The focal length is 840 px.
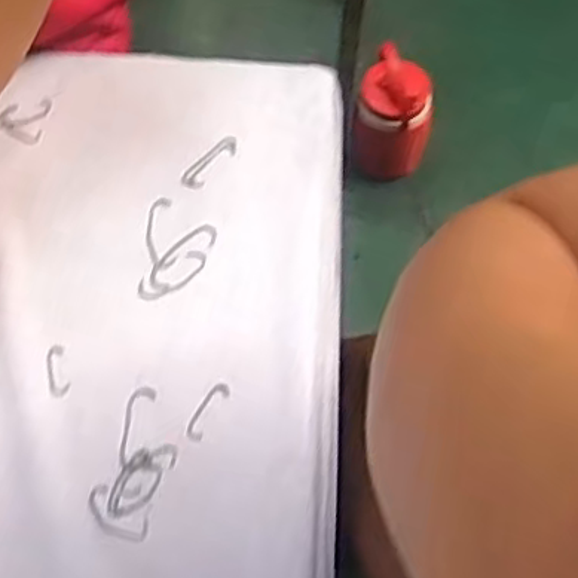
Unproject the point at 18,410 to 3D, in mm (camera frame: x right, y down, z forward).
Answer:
(-159, 69, 505)

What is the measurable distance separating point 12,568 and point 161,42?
1307 millimetres

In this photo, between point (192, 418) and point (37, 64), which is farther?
point (37, 64)

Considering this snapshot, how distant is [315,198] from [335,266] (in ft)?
0.163

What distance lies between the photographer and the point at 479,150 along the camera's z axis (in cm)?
158.1

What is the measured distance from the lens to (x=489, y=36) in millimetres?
1730

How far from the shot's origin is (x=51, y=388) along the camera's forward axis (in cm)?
51.0

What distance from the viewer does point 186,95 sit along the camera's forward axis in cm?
58.9

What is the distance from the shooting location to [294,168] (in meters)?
0.571

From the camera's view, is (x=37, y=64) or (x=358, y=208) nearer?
(x=37, y=64)

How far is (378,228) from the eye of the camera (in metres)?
1.432

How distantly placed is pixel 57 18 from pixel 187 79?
117 mm

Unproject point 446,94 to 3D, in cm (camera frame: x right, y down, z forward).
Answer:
(32.2, -39.9, 168.4)

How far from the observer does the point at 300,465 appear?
0.504 meters

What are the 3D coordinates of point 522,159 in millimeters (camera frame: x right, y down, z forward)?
(451, -253, 1617)

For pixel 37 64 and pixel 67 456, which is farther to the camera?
pixel 37 64

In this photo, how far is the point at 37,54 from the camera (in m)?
0.600

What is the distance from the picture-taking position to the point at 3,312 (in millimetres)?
524

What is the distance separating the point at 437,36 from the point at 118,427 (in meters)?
1.408

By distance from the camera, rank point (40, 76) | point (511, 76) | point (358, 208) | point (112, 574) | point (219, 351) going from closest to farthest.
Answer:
1. point (112, 574)
2. point (219, 351)
3. point (40, 76)
4. point (358, 208)
5. point (511, 76)

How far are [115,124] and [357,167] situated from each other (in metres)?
0.952

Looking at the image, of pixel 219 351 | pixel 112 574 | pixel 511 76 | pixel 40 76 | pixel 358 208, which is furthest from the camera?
pixel 511 76

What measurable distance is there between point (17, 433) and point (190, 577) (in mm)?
128
